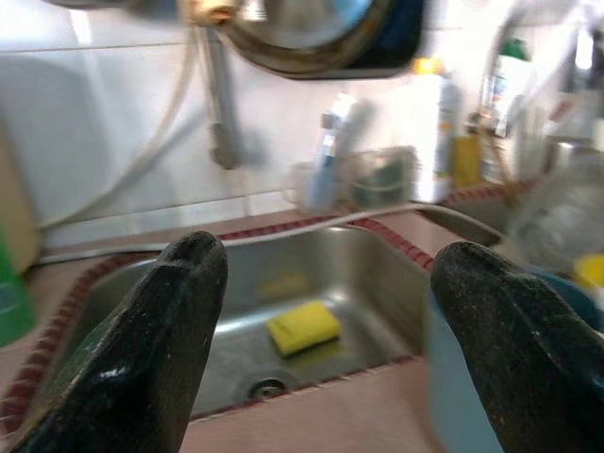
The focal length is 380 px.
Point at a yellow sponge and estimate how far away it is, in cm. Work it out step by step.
Position in the image: (303, 326)
Edges: (272, 341), (334, 316)
Size in the image = sqrt((334 - 272)**2 + (341 - 316)**2) = 67 px
True size ~ 9.9 cm
Depth = focal length * true size / size in the image = 380 * 9.9 / 67 = 56.1 cm
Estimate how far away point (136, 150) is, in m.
0.556
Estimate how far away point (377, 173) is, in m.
0.563
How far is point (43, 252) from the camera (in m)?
0.538
